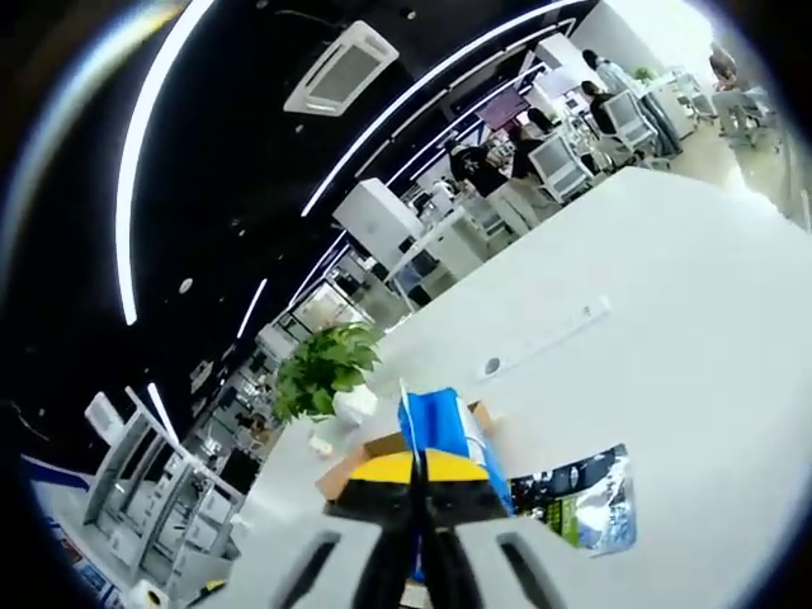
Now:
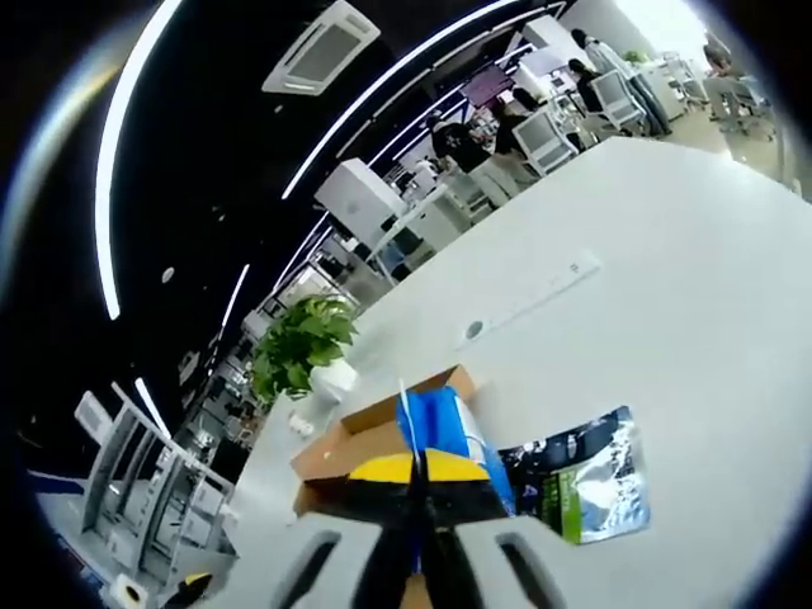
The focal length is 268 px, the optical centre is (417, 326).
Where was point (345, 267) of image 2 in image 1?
[361, 284]
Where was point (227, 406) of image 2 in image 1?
[238, 416]
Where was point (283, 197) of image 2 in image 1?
[302, 214]
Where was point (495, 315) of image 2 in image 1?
[511, 353]
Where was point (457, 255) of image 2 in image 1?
[475, 287]
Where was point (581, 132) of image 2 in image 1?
[595, 153]
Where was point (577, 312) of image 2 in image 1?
[587, 355]
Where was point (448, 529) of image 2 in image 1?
on the gripper
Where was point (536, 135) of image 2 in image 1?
[551, 159]
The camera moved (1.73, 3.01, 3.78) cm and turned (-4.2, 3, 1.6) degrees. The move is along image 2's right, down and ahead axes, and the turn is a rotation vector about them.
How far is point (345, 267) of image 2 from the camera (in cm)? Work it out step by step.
In image 1: (361, 284)
Lens distortion: small
Without the rotation = (361, 284) rotated by (4.2, -3, -1.6) degrees = (344, 265)
Shift in y = 265 - 267 = -2 px, too small to triangulate
Depth ≈ 615.1 cm
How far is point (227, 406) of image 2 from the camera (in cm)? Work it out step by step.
In image 1: (238, 416)
Lens distortion: too large to triangulate
Depth ≈ 499.8 cm
